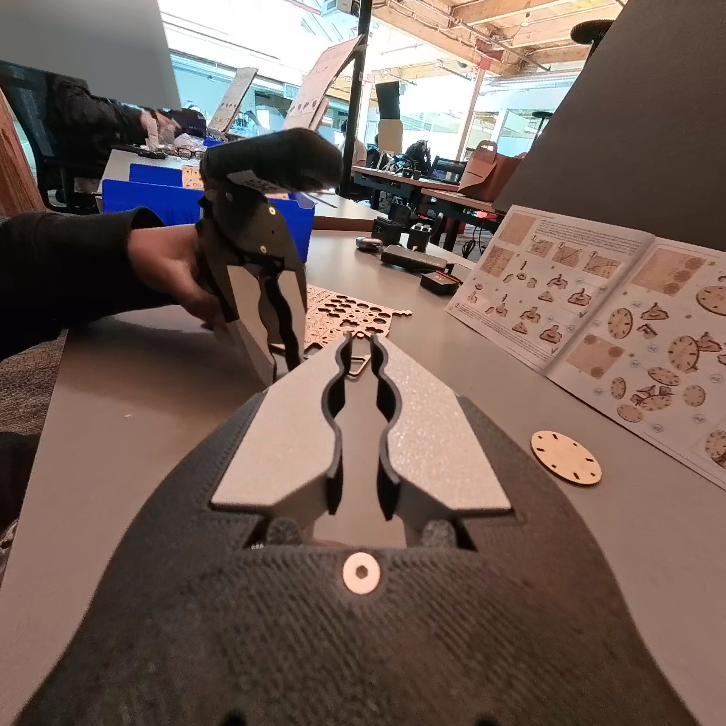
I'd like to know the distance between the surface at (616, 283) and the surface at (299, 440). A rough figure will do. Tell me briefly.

About 38 cm, straight-line.

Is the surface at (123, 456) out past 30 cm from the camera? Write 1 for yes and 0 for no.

0

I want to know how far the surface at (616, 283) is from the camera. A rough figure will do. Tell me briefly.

Roughly 32 cm from the viewpoint.

